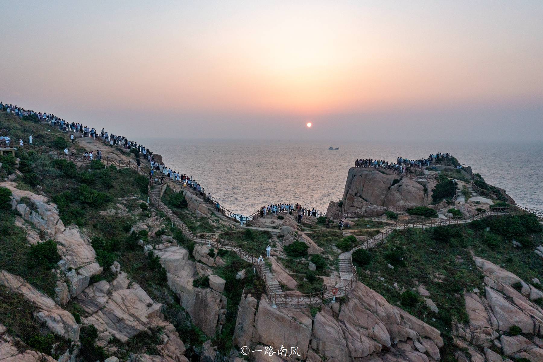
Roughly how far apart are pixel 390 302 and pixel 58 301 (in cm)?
2876

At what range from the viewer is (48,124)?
181 feet

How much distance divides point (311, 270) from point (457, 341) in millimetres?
14226

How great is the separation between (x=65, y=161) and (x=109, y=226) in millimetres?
12984

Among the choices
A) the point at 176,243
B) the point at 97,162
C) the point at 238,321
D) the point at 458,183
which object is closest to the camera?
the point at 238,321

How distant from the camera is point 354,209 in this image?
62.3 meters

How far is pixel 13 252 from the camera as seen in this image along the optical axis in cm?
2478

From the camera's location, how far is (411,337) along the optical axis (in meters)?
27.3

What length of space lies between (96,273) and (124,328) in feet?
19.1

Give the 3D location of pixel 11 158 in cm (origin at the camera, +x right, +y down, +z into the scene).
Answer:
(-2946, -257, 3538)

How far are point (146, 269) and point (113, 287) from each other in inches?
142

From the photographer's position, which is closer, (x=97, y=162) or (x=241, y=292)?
(x=241, y=292)

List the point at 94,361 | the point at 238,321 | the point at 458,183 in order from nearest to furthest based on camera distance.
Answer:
the point at 94,361
the point at 238,321
the point at 458,183

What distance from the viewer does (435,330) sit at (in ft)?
92.5

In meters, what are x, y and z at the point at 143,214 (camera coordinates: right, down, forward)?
(-15.35, 4.02, 37.38)

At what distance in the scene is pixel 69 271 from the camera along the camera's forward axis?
26.2 meters

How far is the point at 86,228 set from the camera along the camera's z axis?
1251 inches

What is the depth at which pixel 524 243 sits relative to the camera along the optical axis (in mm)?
37906

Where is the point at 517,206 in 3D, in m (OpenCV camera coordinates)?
(36.37, 3.83, 46.03)

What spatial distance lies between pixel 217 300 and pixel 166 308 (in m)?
4.82

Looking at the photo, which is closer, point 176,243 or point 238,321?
point 238,321

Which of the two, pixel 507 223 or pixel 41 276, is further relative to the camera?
pixel 507 223

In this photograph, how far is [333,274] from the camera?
1267 inches
